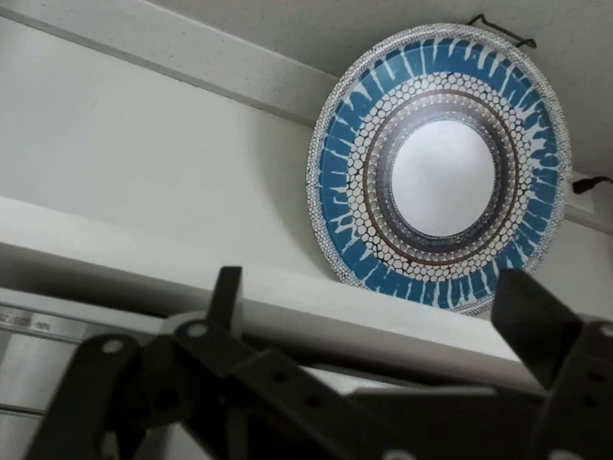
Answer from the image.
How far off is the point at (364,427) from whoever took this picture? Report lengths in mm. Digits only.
76
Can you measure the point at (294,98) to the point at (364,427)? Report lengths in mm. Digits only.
708
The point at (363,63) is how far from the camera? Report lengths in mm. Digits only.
675
